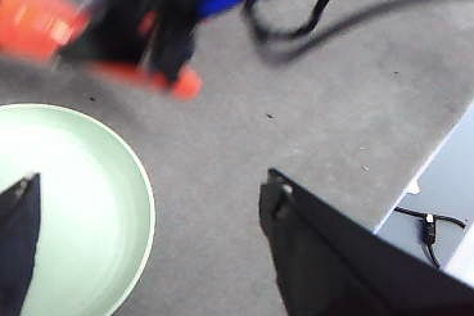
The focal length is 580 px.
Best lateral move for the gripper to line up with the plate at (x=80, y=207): left.
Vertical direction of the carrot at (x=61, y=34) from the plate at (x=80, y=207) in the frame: up
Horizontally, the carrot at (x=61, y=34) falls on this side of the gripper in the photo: left
